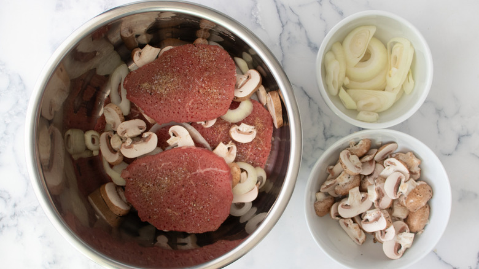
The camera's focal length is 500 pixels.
Question: What's the minimum gripper opening that fits around the sliced mushroom at column 354, row 204 in centimetres? Answer in a sentence.
Answer: In reality, the sliced mushroom at column 354, row 204 is 3.4 cm wide.

Question: What gripper opening do I need for the seasoned steak at column 185, row 85 in centimetres? Answer in a sentence.
Answer: The true width of the seasoned steak at column 185, row 85 is 7.4 cm.

Question: Looking at the picture, what's the actual width of the small white bowl of onion at column 374, row 69 in centimetres? Answer in a sentence.
Answer: The span of the small white bowl of onion at column 374, row 69 from edge to edge is 11.6 cm.

Question: Give me the range from the camera to the seasoned steak at column 185, row 85. Report lengths in centimetres. Answer in a sentence.
Answer: The seasoned steak at column 185, row 85 is at a depth of 49.4 cm.

Question: What distance separates the sliced mushroom at column 354, row 204 from the camera in centimetres? Answer in a sentence.
Answer: Relative to the camera, the sliced mushroom at column 354, row 204 sits at a depth of 51.2 cm.

